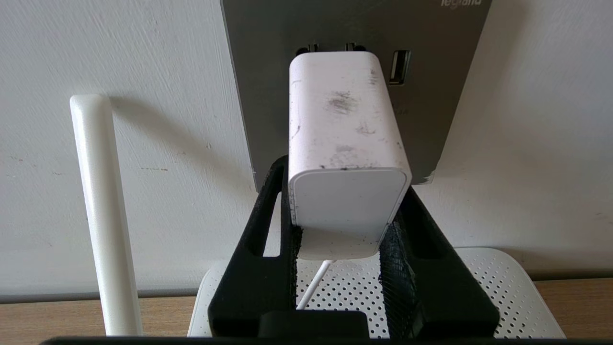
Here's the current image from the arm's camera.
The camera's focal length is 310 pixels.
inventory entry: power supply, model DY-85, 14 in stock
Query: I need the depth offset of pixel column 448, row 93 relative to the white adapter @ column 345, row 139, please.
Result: 0.038 metres.
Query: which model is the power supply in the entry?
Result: the power supply is model DY-85.
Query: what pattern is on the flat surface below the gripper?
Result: rows of small round holes
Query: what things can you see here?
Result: a white adapter, a dark grey wall socket, a white router with an antenna, and a black gripper.
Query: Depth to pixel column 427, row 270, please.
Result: 0.077 metres.
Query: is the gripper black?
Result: yes, it's black
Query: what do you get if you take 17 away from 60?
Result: 43
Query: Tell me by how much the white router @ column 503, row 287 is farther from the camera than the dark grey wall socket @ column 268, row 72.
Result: 0.079 metres.
